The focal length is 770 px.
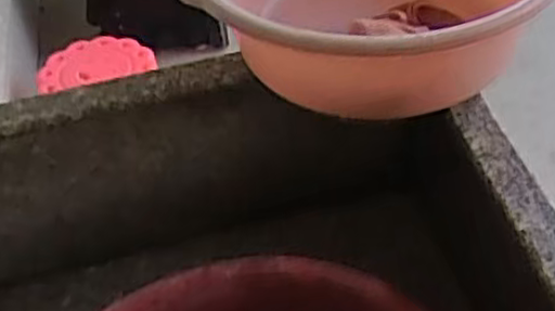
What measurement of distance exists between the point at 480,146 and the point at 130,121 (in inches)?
12.14

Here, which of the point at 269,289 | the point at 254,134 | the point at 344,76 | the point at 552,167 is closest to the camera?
the point at 344,76

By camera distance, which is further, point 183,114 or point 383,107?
point 183,114

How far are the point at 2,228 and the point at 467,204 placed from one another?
453 millimetres

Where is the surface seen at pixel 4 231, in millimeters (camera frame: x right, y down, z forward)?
(-255, 70, 775)

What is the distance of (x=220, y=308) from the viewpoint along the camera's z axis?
65.7 cm

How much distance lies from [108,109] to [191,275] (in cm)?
15.9

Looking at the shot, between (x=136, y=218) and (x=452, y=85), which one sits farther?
(x=136, y=218)

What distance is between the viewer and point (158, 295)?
651 mm

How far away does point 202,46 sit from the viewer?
190.3 centimetres

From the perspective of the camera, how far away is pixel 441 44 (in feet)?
1.76

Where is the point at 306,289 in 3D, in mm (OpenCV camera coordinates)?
(25, 110, 649)

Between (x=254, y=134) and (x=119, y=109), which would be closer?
(x=119, y=109)

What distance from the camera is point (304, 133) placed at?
2.526 ft

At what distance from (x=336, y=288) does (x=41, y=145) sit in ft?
0.94

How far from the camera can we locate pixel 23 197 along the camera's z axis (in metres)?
0.75

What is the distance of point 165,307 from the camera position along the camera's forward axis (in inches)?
25.56

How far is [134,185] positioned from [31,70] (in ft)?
3.12

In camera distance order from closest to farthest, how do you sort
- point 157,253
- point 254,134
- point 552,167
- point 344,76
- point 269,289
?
point 344,76 → point 269,289 → point 254,134 → point 157,253 → point 552,167

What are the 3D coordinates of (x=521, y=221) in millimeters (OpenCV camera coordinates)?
(179, 49, 555)

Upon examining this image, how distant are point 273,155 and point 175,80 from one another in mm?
140

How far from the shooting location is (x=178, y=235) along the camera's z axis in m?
0.84

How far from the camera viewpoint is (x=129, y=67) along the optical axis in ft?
5.13
